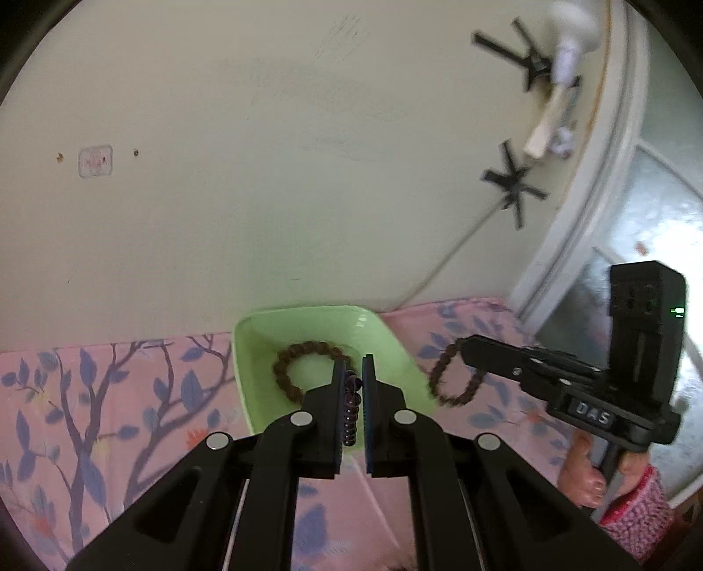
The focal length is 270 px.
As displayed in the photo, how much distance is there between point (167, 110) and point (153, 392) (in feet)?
0.845

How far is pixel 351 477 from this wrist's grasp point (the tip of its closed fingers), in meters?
0.150

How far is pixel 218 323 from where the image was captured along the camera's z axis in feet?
0.918

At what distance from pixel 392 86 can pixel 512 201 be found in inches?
11.18

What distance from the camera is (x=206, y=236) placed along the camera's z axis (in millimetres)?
208

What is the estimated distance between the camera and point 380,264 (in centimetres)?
32.8

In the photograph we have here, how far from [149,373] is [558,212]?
0.777 meters

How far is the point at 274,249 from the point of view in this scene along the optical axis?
0.252 meters

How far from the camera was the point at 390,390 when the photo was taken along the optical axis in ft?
0.313

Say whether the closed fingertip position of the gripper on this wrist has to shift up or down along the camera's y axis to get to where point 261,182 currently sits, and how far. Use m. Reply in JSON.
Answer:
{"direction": "up", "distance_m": 0.132}

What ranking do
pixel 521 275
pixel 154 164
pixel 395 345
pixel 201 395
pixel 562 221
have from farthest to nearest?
pixel 521 275 → pixel 562 221 → pixel 395 345 → pixel 201 395 → pixel 154 164

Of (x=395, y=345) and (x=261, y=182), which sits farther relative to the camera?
(x=395, y=345)

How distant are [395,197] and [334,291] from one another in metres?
0.132

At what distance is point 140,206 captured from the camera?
0.522ft

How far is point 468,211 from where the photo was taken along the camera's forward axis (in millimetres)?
332

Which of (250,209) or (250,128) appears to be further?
(250,209)

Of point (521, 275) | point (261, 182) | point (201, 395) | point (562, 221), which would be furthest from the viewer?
point (521, 275)

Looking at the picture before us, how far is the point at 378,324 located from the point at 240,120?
25.8cm

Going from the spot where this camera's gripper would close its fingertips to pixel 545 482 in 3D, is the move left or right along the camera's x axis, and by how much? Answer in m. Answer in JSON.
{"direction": "right", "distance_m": 0.051}

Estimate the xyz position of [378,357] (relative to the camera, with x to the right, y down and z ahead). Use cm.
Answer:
(3.1, 6.8, 31.2)

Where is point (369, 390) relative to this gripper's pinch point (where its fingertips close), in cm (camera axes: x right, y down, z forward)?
(0.7, -0.1, -3.6)

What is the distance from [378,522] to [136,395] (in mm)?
264

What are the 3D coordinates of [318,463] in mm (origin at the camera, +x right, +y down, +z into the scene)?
(-10, 47, 67)

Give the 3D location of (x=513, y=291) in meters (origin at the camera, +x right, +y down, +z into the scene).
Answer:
(0.403, -0.019, 0.587)

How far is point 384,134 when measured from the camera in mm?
216

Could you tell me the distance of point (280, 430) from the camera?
7.5 cm

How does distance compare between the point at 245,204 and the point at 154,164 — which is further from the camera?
the point at 245,204
